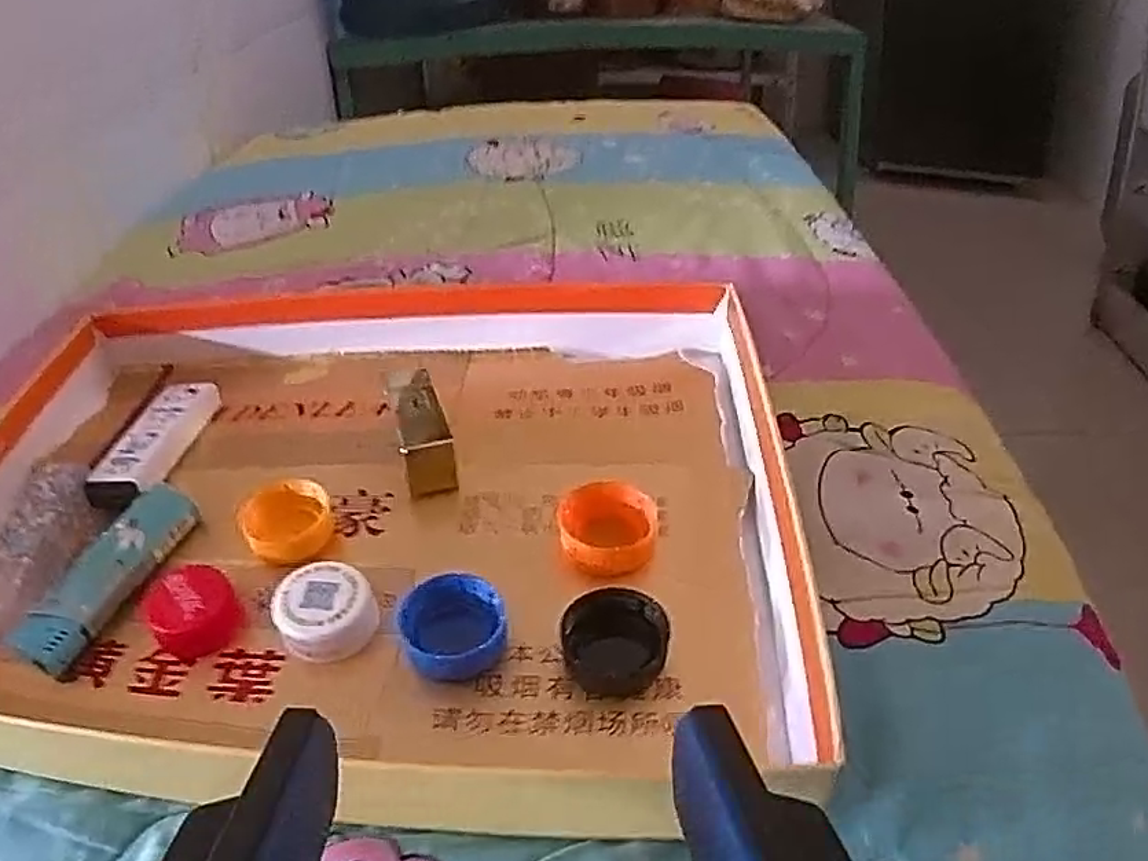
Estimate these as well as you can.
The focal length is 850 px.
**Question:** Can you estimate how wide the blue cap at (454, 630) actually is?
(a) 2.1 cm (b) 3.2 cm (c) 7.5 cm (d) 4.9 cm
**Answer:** b

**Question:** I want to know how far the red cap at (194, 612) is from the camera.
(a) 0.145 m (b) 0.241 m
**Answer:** b

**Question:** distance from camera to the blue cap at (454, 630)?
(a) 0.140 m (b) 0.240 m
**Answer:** b

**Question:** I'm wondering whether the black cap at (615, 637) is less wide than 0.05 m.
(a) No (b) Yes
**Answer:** b

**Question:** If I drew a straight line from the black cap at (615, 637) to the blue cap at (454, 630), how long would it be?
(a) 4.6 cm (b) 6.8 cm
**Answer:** a

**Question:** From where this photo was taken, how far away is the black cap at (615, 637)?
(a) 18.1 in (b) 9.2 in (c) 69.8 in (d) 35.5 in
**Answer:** b

